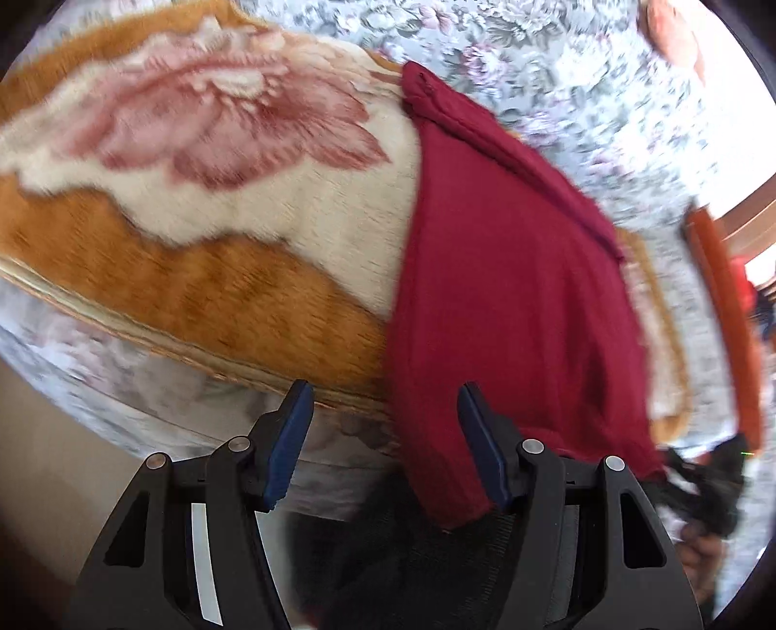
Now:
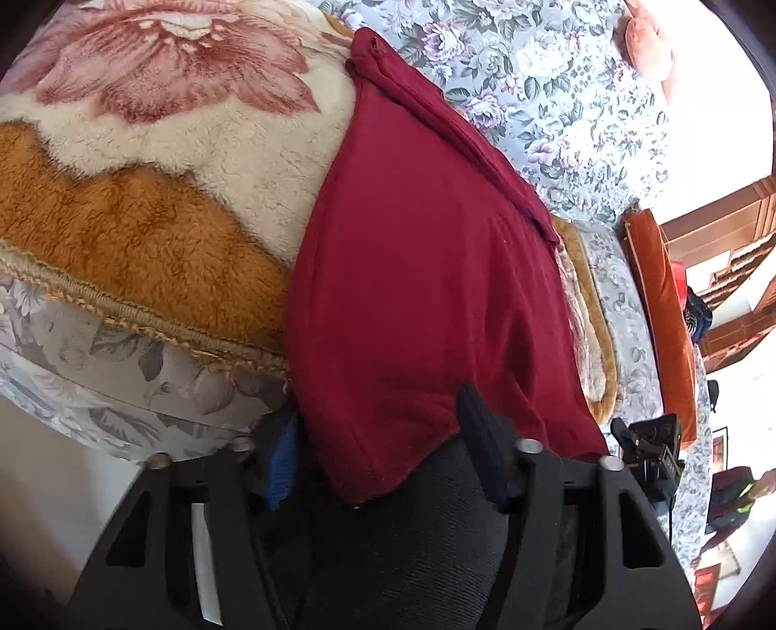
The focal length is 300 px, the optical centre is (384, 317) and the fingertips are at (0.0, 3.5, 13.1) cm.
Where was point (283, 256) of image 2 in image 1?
[380, 311]
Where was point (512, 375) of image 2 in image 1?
[593, 400]
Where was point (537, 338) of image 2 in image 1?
[610, 359]
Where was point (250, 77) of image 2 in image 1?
[318, 134]
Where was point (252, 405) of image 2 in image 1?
[349, 443]
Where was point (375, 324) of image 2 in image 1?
[470, 367]
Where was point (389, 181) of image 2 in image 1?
[467, 224]
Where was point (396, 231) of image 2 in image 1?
[481, 275]
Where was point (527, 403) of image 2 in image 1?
[604, 427]
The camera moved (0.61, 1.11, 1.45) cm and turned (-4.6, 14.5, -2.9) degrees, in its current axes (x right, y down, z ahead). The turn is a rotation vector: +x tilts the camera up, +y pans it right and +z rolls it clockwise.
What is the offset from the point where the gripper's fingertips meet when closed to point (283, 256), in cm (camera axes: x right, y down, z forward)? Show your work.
Same point in image 1: (380, 311)
Lens distortion: too large to triangulate
Estimated depth: about 12.2 cm
Right of the camera: about -4.3 cm
Down from the camera: about -2.6 cm
From the fingertips = (right, down, depth) - fingertips = (-4.3, -2.6, 12.2) - (0.0, 3.5, 13.1) = (-4.3, -6.1, -0.9) cm
If I closed now, would that point be between the fingertips? no
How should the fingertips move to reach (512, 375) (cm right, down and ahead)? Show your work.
Same point in image 1: (593, 400)
Lens distortion: too large to triangulate
Estimated depth: about 19.7 cm
Right of the camera: about 9.2 cm
Down from the camera: about 4.1 cm
From the fingertips = (right, down, depth) - fingertips = (9.2, 4.1, 19.7) - (0.0, 3.5, 13.1) = (9.2, 0.6, 6.6) cm
If I closed now, would that point be between the fingertips? no
